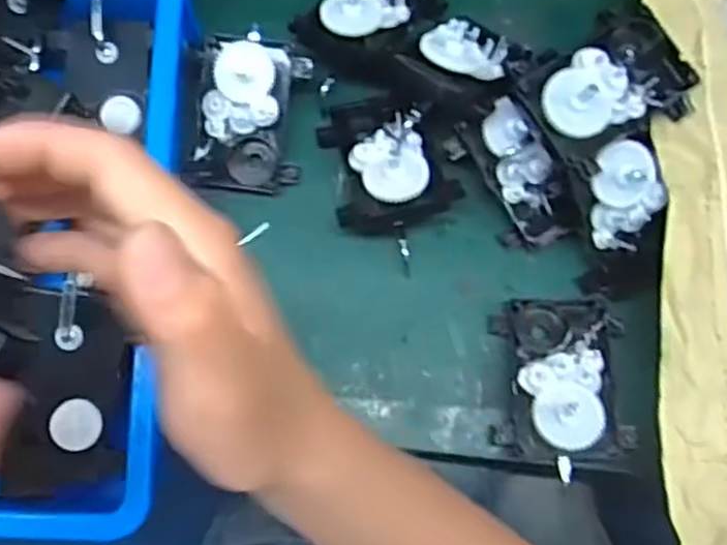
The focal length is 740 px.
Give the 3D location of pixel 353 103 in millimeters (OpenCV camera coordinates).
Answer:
(-9, -122, 536)

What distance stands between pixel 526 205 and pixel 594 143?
0.067 m

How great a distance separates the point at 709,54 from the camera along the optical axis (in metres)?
0.502

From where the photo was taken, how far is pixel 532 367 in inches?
18.54

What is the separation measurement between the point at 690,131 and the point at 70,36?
41.1 centimetres

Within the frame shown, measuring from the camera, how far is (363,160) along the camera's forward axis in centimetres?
48.6

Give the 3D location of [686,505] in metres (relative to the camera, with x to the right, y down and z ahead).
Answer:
(0.174, 0.126, 0.419)

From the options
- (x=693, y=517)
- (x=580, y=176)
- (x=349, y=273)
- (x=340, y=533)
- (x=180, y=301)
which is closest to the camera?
(x=180, y=301)

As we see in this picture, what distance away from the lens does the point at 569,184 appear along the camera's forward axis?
1.546ft

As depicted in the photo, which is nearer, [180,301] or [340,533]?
[180,301]

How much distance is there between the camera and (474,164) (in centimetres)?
50.5

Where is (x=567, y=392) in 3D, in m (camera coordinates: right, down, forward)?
(0.122, 0.072, 0.459)

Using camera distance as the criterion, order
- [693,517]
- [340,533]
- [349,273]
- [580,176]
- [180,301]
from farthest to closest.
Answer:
[349,273] → [580,176] → [693,517] → [340,533] → [180,301]

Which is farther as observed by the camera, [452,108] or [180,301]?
[452,108]

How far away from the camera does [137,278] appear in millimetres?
186

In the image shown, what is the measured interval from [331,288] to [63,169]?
313 mm

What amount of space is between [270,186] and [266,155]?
0.085ft

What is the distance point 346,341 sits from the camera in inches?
20.28

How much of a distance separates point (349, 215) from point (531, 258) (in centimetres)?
13.1

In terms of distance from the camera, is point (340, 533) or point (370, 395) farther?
point (370, 395)

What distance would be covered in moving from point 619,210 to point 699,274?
6.0 cm

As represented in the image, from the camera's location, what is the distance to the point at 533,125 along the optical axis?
46.8 centimetres

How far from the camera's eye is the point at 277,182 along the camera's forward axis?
1.696 feet
